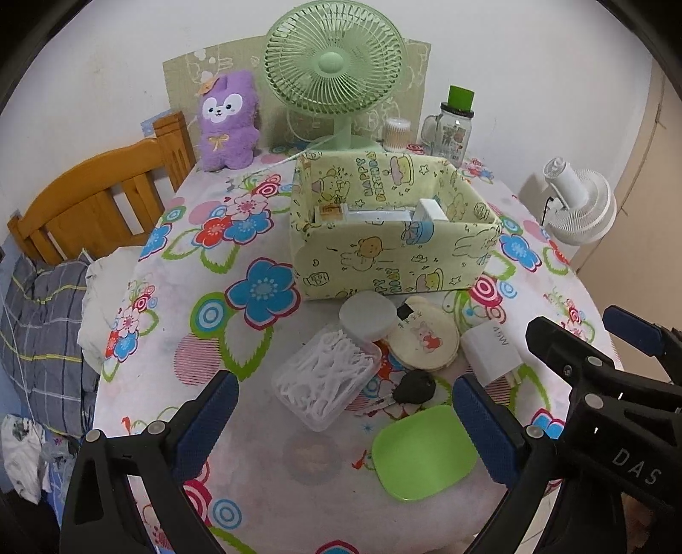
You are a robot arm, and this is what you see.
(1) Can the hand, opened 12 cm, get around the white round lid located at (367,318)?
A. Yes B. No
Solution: A
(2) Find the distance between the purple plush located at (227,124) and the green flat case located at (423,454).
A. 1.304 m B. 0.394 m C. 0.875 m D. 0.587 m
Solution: D
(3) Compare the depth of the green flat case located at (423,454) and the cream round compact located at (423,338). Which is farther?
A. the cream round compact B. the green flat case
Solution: A
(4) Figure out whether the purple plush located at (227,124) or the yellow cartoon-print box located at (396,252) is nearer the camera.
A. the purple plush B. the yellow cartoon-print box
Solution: B
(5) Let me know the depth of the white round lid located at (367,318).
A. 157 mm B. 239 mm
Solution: B
